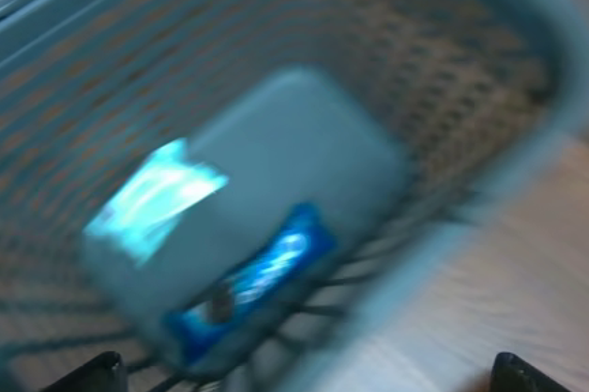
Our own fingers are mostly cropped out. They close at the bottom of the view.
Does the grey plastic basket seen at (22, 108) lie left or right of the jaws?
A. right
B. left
B
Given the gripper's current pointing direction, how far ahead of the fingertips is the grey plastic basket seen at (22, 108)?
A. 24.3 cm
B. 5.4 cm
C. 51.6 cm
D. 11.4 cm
A
